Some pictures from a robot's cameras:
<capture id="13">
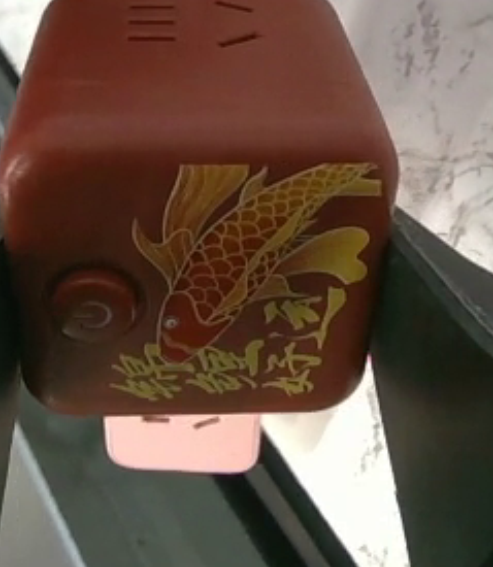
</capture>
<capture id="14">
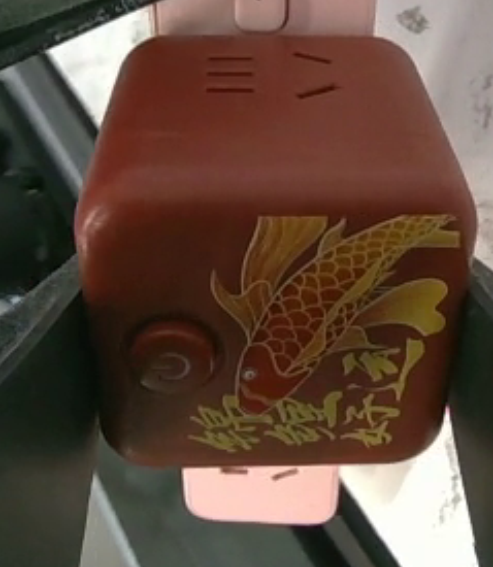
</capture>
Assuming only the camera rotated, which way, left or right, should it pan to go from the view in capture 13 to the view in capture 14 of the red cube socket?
left
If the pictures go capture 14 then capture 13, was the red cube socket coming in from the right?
yes
